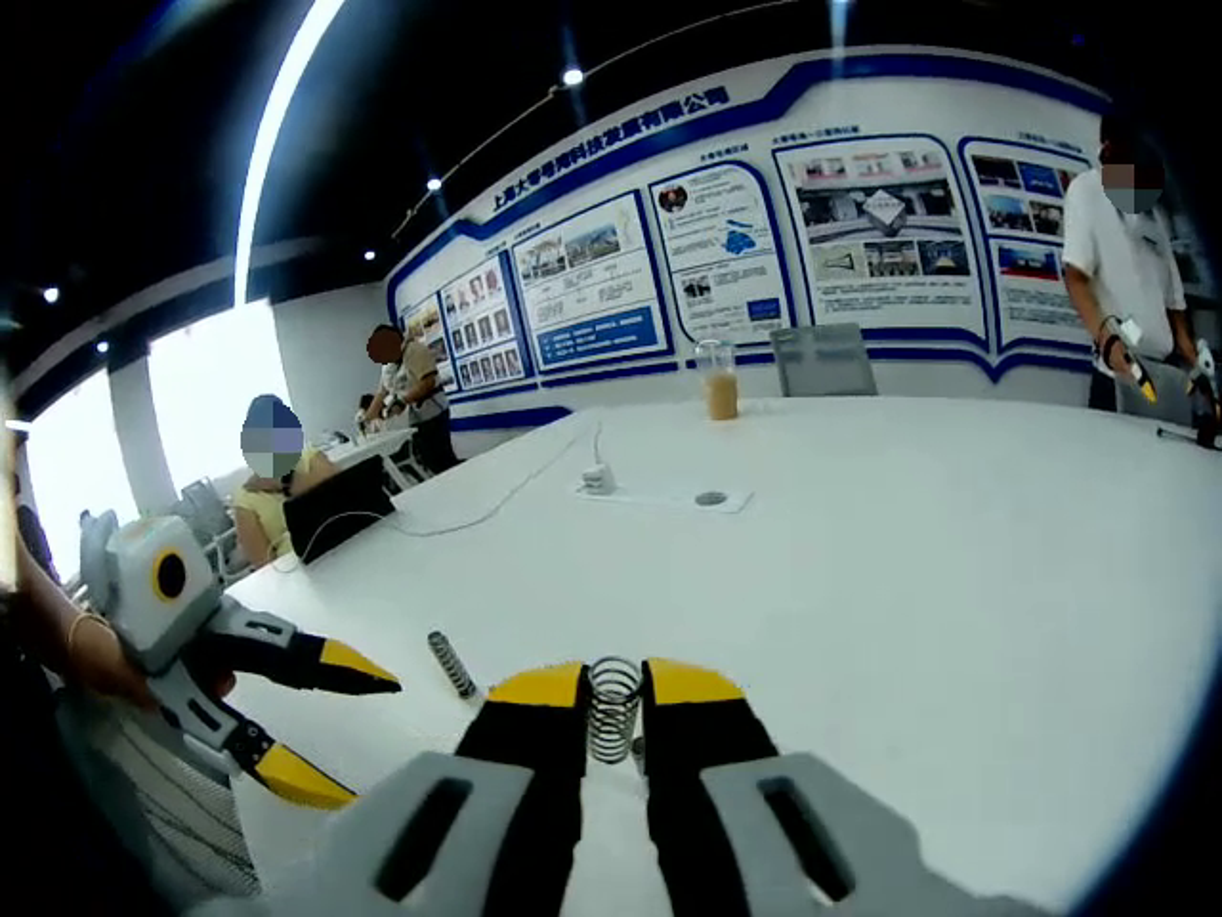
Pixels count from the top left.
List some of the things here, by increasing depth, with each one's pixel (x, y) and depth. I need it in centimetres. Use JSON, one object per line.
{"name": "white power adapter", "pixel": [598, 478], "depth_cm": 56.3}
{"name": "black laptop", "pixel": [335, 511], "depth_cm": 59.9}
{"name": "gray chair", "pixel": [821, 360], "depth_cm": 151.3}

